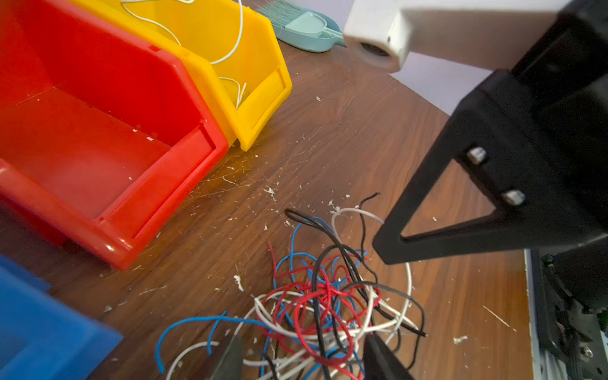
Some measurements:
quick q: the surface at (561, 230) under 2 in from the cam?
no

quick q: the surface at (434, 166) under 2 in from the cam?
no

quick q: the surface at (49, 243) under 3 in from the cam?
no

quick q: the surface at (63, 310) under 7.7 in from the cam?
yes

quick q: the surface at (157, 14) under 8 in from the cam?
no

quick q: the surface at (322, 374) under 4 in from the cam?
no

